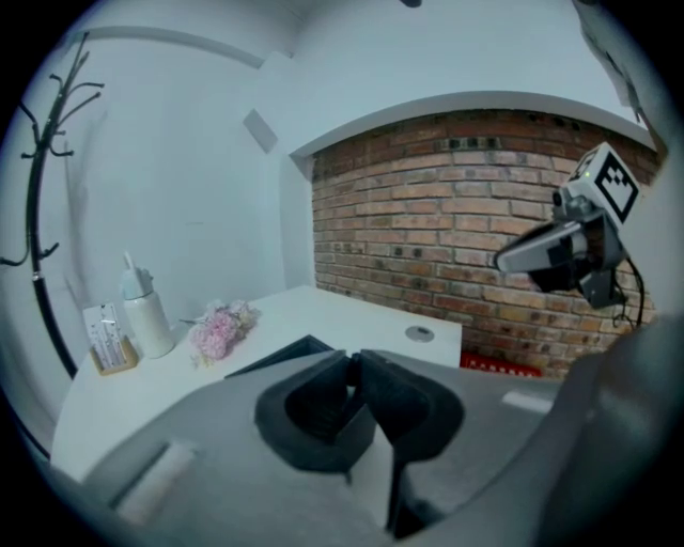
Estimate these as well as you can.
Tell me how far into the scene the point at column 351, row 130 sits, measured from the camera.
Answer: Around 0.521 m.
Where along the depth axis is the point at column 404, row 147, counting from the camera?
Answer: Around 0.506 m.
Does the point at column 397, row 233 appear closer to the camera than the point at column 248, row 244 in this picture? Return a boolean.
Answer: True
Find the distance between the point at column 296, row 194 and the camera.
Answer: Around 0.755 m.
Distance of the point at column 269, row 202 from the lens?
Answer: Around 0.725 m.
Please report the distance between the lens and the point at column 393, row 253.
Answer: Around 0.623 m.
What distance is there between the point at column 269, row 202 and the point at column 296, row 194?
Answer: Around 0.139 m.
